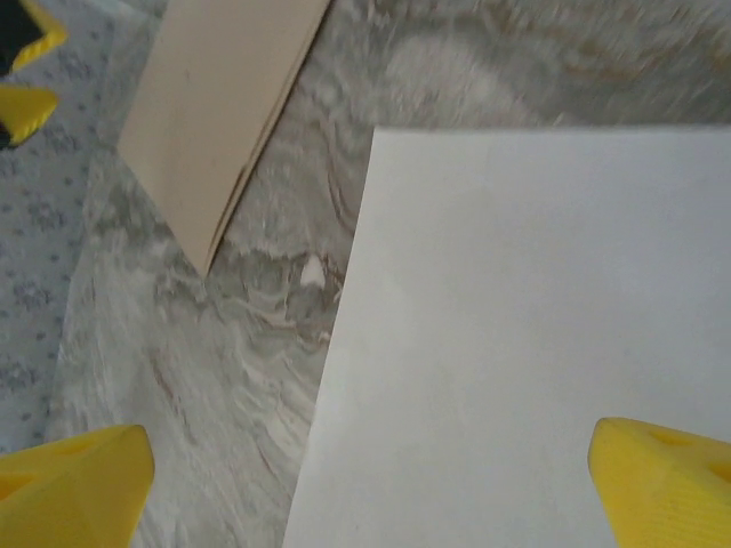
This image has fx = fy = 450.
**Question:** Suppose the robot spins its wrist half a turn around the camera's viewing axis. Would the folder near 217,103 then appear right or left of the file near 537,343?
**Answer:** Right.

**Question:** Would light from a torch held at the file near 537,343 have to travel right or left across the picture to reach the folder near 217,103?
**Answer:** Left.

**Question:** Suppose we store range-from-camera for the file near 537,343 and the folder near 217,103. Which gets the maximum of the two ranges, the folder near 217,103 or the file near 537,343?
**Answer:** The folder.

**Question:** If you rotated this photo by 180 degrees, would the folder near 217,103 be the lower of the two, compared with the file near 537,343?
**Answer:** Yes.

